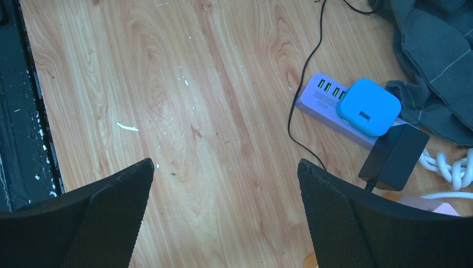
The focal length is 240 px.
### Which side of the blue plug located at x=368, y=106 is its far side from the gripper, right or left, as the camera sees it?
Right

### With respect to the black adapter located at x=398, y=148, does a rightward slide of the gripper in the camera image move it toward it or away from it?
Toward it

